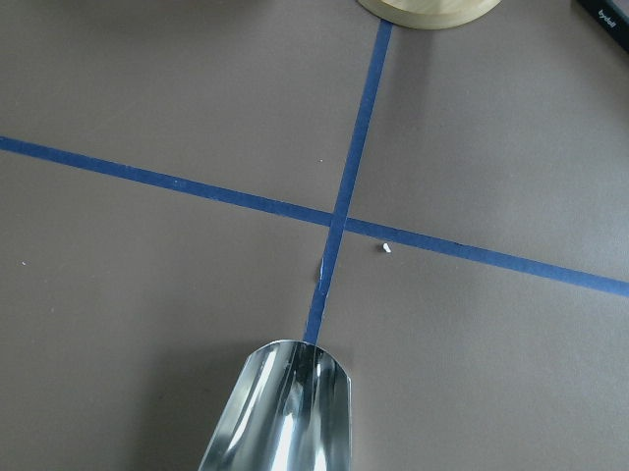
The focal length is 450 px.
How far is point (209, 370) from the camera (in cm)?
32.1
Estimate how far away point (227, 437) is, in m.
0.293
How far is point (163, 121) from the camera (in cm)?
33.9
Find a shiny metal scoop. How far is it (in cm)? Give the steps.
Location: (285, 419)
Endpoints: (226, 405), (349, 405)
Apparent size = 349 - 226 = 123 px
True size: about 8.2 cm
Depth = focal length * true size / apparent size = 450 * 8.2 / 123 = 30.0 cm
